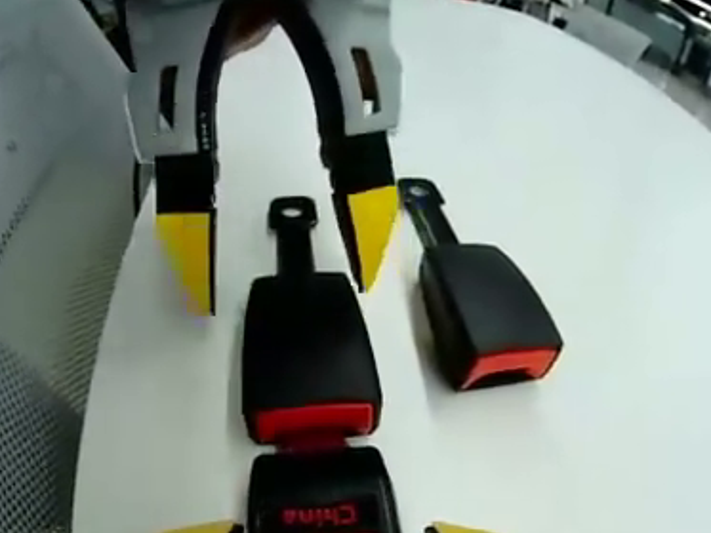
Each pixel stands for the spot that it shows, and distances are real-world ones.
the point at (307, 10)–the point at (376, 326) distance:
14.7 cm
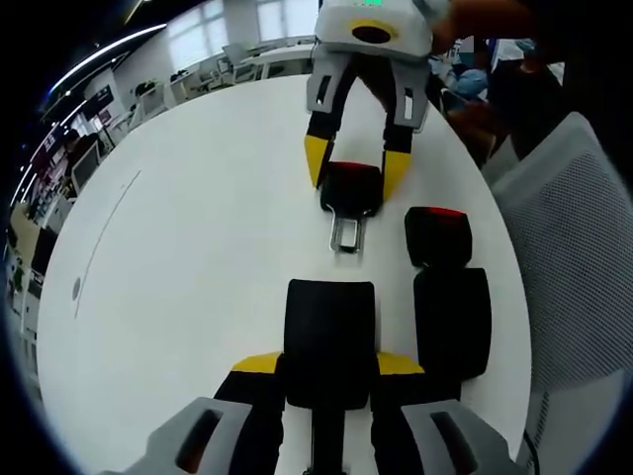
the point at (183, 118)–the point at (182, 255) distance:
41.0 cm
